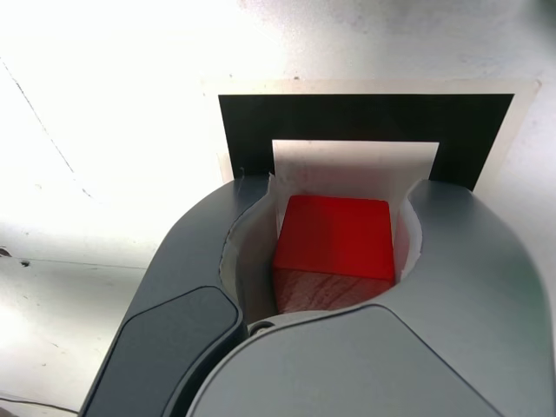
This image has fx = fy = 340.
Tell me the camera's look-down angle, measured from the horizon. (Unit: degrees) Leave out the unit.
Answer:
46
